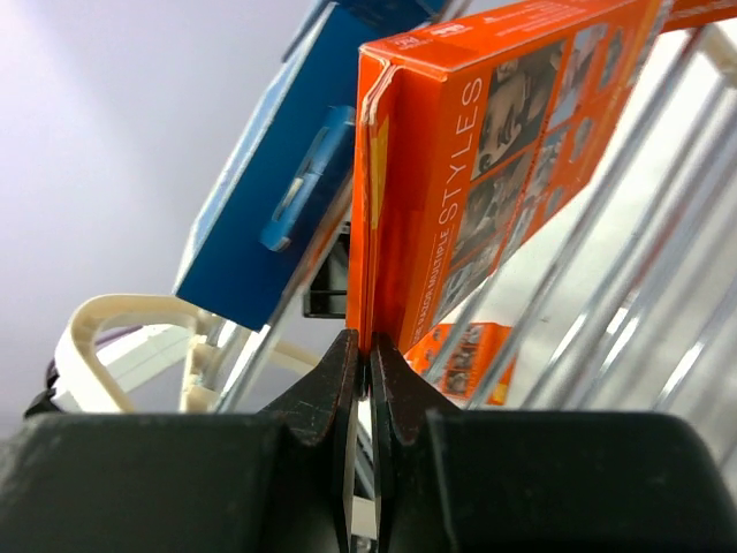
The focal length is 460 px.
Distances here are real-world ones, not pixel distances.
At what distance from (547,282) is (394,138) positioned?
21.5cm

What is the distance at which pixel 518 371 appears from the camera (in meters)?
0.525

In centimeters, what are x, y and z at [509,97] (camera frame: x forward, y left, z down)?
(11.4, -3.6, -4.5)

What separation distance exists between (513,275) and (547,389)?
17.8 centimetres

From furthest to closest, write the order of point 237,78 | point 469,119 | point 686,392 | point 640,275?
point 237,78, point 640,275, point 686,392, point 469,119

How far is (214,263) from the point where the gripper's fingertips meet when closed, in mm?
54

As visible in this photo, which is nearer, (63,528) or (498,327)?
(63,528)

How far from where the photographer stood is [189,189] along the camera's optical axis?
2.598 ft

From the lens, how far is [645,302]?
0.425 meters

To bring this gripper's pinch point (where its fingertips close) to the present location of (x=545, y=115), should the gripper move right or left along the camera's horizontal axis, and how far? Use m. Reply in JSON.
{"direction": "right", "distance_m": 0.058}

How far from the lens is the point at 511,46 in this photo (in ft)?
0.345

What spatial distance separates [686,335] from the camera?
0.385 m

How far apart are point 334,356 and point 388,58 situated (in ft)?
0.231

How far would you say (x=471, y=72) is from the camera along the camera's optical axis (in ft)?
0.316

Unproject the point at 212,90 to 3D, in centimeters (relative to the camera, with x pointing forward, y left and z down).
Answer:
(76.9, 26.2, -31.5)

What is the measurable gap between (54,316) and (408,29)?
0.829 meters

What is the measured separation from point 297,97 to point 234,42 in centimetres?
72.8

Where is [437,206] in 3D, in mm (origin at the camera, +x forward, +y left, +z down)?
(113, -18, -17)

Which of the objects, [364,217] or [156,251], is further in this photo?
[156,251]

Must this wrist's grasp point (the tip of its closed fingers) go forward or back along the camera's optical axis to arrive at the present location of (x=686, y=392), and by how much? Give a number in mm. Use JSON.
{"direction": "forward", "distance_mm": 216}

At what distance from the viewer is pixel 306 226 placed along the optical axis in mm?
149

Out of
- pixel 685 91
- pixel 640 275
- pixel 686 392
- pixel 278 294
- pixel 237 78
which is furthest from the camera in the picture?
pixel 237 78

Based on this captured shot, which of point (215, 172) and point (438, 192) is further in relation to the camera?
point (215, 172)

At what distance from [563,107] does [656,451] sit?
0.141 meters

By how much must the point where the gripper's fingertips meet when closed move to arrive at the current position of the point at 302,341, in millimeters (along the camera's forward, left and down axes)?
(762, 125, 115)

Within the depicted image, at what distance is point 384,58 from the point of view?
96 mm

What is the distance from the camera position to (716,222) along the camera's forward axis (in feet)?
1.329
